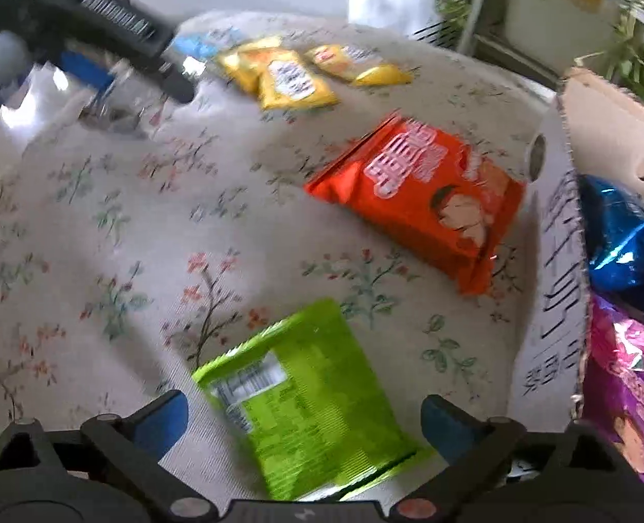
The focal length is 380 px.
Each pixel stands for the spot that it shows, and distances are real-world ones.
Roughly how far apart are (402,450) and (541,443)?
83 millimetres

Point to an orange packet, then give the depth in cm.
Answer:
[424,203], 18.6 cm

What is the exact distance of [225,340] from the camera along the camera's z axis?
6.65 inches

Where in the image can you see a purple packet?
(640, 399)

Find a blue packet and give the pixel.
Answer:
(634, 255)

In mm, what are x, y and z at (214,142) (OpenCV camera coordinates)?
(-69, -79, 237)

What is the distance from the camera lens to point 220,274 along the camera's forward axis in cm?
18.6

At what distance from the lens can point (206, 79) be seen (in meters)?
0.285

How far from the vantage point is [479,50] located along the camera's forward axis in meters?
0.546

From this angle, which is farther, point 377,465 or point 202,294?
point 202,294

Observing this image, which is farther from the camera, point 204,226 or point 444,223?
point 204,226

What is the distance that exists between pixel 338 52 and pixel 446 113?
0.341 ft

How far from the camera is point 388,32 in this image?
1.232 ft

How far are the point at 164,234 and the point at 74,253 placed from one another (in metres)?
0.058

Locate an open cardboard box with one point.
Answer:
(624, 126)

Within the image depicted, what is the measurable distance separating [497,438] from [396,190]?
0.453ft

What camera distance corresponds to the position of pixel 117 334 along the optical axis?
16.6 centimetres

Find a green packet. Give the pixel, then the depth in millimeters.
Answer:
[316, 404], 150 millimeters

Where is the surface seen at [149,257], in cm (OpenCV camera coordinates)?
(-9.1, -0.4, 18.9)

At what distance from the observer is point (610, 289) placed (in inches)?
5.91

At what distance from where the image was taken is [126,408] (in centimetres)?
14.8
